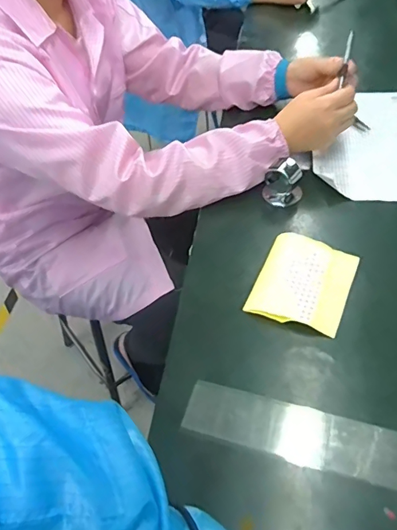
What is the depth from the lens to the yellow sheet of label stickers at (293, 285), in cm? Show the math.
Edges: (260, 269), (347, 297)
True size parallel to the image plane ≈ 10.3 cm
Size in the image = √((347 − 260)² + (297 − 269)²) = 91 px
Focal length ≈ 440 px
Distance from the camera = focal length × true size ÷ size in the image = 440 × 10.3 ÷ 91 = 49.8 cm
